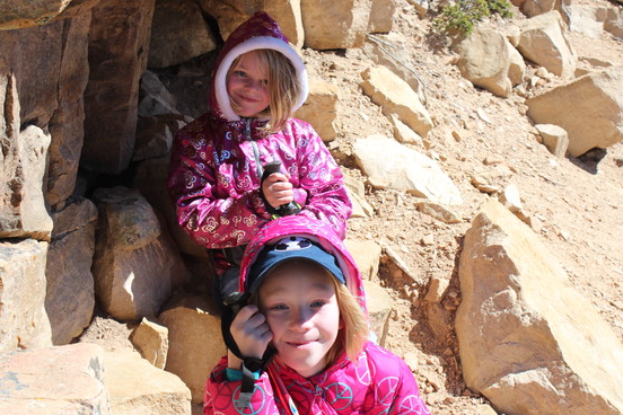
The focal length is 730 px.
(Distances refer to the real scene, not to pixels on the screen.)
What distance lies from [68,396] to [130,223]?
1534 millimetres

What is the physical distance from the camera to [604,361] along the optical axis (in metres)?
3.88

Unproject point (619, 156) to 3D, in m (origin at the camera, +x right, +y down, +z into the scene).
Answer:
(3.07, -0.51, 7.24)

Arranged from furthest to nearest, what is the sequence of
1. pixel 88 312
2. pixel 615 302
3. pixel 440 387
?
pixel 615 302, pixel 440 387, pixel 88 312

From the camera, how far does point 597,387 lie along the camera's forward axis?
3608 millimetres

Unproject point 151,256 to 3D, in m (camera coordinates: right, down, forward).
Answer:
(-0.75, 0.23, 3.49)

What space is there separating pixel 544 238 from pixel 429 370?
1579 mm

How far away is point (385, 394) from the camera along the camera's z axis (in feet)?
8.10

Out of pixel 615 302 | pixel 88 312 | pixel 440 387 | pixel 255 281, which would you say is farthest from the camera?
pixel 615 302

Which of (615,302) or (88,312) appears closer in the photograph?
(88,312)

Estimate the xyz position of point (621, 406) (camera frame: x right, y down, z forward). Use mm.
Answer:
(1530, 984, 3586)

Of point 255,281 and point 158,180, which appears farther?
point 158,180

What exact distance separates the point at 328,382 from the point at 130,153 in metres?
1.91

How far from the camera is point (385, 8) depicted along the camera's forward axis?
239 inches

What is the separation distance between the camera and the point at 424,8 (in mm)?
6965

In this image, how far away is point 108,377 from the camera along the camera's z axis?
2.85 metres

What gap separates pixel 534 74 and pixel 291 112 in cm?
457

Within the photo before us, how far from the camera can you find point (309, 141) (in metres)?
3.67

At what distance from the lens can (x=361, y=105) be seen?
5.17 m

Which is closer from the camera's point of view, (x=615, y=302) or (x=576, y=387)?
(x=576, y=387)

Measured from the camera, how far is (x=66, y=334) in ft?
9.92

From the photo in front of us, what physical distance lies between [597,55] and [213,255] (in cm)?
665

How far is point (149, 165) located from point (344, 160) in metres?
1.43
